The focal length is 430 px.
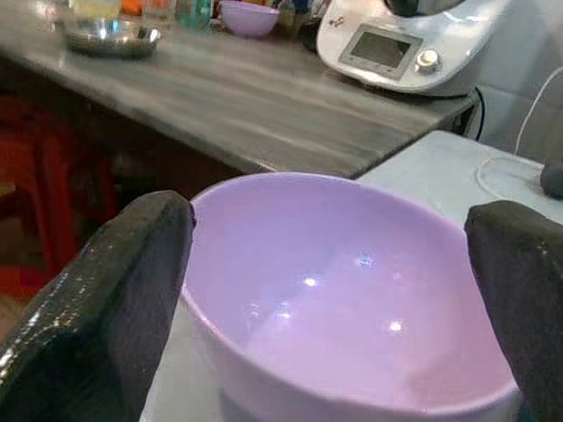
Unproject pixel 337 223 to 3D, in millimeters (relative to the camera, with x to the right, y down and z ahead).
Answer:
(31, 6, 235)

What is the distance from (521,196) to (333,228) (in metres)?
0.312

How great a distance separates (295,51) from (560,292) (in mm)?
937

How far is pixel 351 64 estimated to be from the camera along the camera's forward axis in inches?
28.61

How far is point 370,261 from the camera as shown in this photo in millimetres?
233

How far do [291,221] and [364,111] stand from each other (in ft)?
1.363

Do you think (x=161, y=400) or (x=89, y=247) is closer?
(x=89, y=247)

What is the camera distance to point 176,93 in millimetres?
519

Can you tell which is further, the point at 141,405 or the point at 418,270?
the point at 418,270

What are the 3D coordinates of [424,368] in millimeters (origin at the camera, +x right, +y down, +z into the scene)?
(64, 70, 192)

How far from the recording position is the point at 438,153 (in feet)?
1.723

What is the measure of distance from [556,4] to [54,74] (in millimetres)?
892

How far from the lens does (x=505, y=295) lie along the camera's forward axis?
0.084 m

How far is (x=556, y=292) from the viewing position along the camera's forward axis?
2.67 inches

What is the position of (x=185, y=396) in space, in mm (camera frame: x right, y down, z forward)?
(-39, 75, 177)

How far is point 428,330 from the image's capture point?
203 millimetres

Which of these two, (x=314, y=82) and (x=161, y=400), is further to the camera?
(x=314, y=82)

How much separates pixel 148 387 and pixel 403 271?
169 mm

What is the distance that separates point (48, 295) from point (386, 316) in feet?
0.604

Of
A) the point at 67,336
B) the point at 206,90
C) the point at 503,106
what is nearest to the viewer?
the point at 67,336

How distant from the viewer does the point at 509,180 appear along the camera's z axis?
1.590 feet

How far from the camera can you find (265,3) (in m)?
1.071

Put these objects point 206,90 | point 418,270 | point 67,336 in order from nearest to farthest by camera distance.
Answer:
point 67,336
point 418,270
point 206,90
